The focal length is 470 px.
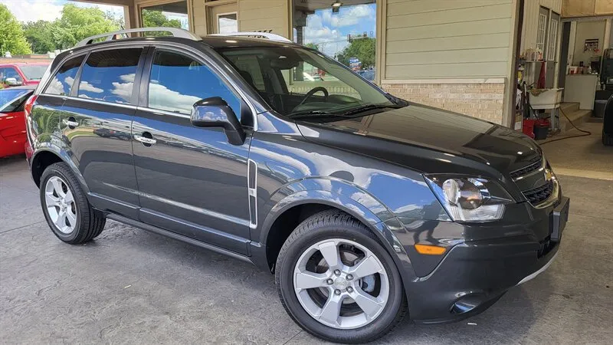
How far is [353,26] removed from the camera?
787 cm

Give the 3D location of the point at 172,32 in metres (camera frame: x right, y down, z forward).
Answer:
(-0.98, -1.03, 3.47)

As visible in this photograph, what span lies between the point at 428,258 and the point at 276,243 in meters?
1.00

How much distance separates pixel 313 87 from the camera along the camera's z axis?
3525 millimetres

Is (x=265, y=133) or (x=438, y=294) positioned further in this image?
(x=265, y=133)

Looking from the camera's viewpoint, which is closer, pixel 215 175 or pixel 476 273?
pixel 476 273

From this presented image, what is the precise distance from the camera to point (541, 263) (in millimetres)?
2432

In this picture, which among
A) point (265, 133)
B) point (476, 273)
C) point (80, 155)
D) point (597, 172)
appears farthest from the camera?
point (597, 172)

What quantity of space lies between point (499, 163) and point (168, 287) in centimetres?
233

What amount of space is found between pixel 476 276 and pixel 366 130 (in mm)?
964

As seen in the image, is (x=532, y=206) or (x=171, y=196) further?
(x=171, y=196)

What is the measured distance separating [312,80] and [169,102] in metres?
1.25

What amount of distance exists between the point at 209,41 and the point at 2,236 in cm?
291

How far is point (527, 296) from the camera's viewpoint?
308 cm

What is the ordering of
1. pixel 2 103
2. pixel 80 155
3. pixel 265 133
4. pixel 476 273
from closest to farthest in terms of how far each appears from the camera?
1. pixel 476 273
2. pixel 265 133
3. pixel 80 155
4. pixel 2 103

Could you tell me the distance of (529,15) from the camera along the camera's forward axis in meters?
9.69

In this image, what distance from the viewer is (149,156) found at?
129 inches

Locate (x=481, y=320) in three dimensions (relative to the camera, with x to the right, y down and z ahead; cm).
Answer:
(104, 88, 281)

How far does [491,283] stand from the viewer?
228 cm

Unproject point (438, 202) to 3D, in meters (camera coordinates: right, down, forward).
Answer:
(0.62, 0.14, 2.22)

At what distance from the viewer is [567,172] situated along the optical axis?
6.32 meters

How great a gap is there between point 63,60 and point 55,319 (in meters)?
2.33

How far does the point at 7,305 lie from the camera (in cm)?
315
